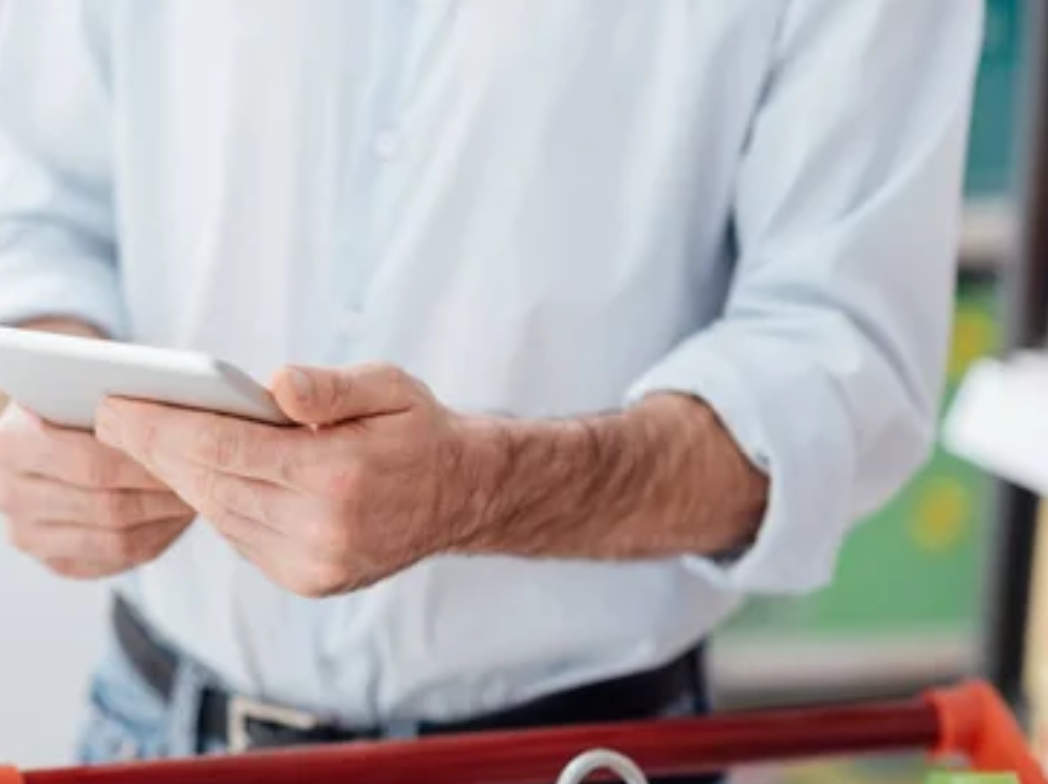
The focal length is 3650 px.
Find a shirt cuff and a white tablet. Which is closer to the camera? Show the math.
Shirt cuff: at (782, 448), depth ≈ 180.1 cm
White tablet: at (94, 373), depth ≈ 153.8 cm
Comparison: 153.8 < 180.1
Closer to the camera: white tablet
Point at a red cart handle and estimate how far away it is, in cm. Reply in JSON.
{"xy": [445, 770], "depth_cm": 169.4}
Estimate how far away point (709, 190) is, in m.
1.921
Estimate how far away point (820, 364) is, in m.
1.824
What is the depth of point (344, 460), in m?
1.589
